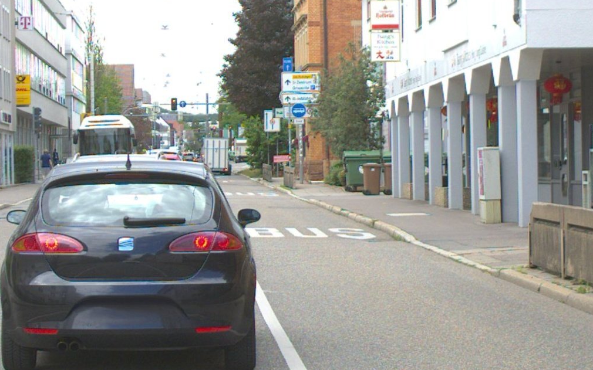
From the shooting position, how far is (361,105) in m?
72.9

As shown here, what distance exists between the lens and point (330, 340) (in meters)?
16.4

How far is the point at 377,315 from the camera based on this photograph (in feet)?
62.0

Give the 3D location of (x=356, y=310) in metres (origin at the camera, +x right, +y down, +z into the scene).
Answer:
(0.58, 1.21, 19.48)

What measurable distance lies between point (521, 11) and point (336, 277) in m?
13.6

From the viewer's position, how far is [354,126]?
73.2 m

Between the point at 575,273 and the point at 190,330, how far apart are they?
10.3m

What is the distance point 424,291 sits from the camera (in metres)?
22.3

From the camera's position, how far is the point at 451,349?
15.7 m

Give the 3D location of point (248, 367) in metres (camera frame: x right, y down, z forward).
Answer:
(-0.31, 1.20, 13.24)

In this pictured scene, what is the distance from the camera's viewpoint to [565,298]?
828 inches

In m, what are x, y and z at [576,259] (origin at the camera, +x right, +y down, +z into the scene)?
(3.07, 0.81, 22.19)

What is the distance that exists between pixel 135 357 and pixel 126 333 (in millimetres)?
206

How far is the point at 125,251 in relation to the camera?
12755 mm

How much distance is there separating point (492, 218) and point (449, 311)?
20675mm

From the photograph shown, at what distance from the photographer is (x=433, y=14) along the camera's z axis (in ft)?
175

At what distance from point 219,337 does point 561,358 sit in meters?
3.48
